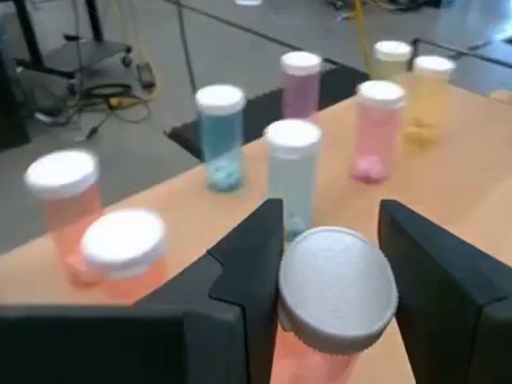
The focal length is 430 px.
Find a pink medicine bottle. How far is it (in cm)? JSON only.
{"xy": [382, 95], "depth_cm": 24.5}
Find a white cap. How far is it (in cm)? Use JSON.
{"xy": [59, 175], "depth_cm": 17.4}
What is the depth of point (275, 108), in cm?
241.4
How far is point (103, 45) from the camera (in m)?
2.794
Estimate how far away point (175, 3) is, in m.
3.976
